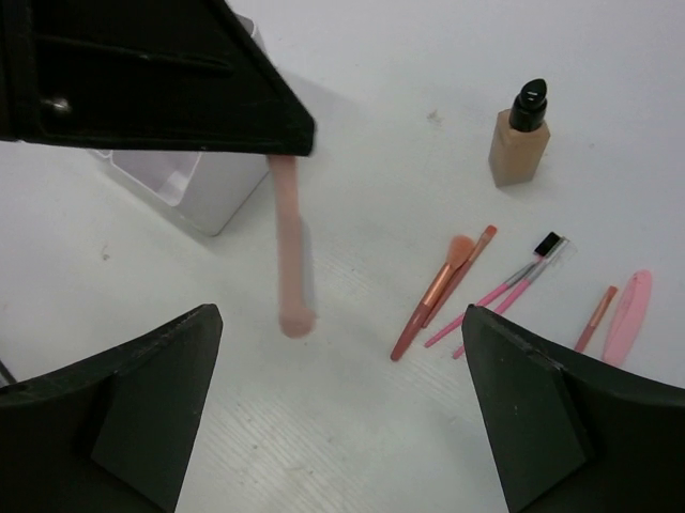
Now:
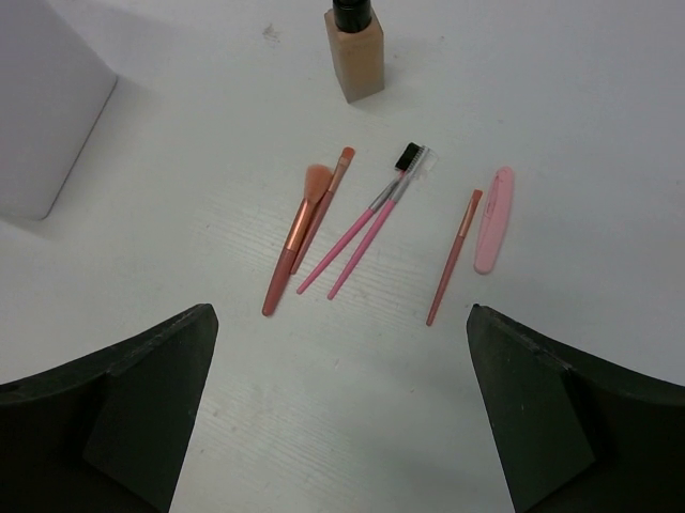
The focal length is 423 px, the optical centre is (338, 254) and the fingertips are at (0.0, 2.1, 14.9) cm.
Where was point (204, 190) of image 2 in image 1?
[355, 239]
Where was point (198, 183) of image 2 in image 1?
[350, 232]
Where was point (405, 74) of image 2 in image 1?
[552, 170]
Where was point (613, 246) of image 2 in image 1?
out of view
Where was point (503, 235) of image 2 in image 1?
[635, 333]
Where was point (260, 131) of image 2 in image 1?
[413, 198]
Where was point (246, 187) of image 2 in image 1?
[393, 243]
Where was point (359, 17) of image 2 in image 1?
[532, 121]
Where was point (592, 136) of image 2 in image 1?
out of view
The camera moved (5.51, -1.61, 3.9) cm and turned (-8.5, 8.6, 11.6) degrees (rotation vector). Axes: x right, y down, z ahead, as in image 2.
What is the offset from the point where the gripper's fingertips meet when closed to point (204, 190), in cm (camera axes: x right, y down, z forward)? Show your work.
In image 1: (355, 239)
Lens distortion: small
Without the rotation = (355, 239) rotated by (8.5, -8.6, -11.6) degrees = (281, 179)
Disparity in x = 281 − 204 = 77 px
Pixels from centre = 281 − 338 = -57 px
Depth = (focal length × move right − pixels from centre × move ahead) ÷ disparity = (423 × 5.51 − (-57) × 3.9) ÷ 77 = (2330.73 − (-222.3)) ÷ 77 = 2553.03 ÷ 77 = 33.2 cm
Right of the camera = (x − centre x) × depth ÷ focal length = (204 − 338) × 33.2 ÷ 423 = -10.5 cm
Down from the camera = (y − centre y) × depth ÷ focal length = (190 − 254) × 33.2 ÷ 423 = -5.0 cm
Offset = (right, down, depth) − fingertips = (-10.5, -5.0, 33.2) − (0.0, 2.1, 14.9) = (-10.5, -7.1, 18.3) cm
Is that point where the fingertips would close? no
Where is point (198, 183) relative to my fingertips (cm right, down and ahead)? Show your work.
In image 1: (350, 232)
Lens distortion: small
Without the rotation = (350, 232) rotated by (8.5, -8.6, -11.6) degrees = (275, 173)
Disparity in x = 275 − 198 = 77 px
Pixels from centre = 275 − 338 = -63 px
Depth = (focal length × move right − pixels from centre × move ahead) ÷ disparity = (423 × 5.51 − (-63) × 3.9) ÷ 77 = (2330.73 − (-245.7)) ÷ 77 = 2576.43 ÷ 77 = 33.5 cm
Right of the camera = (x − centre x) × depth ÷ focal length = (198 − 338) × 33.5 ÷ 423 = -11.1 cm
Down from the camera = (y − centre y) × depth ÷ focal length = (183 − 254) × 33.5 ÷ 423 = -5.6 cm
Offset = (right, down, depth) − fingertips = (-11.1, -5.6, 33.5) − (0.0, 2.1, 14.9) = (-11.1, -7.7, 18.6) cm
Is that point where the fingertips would close? no
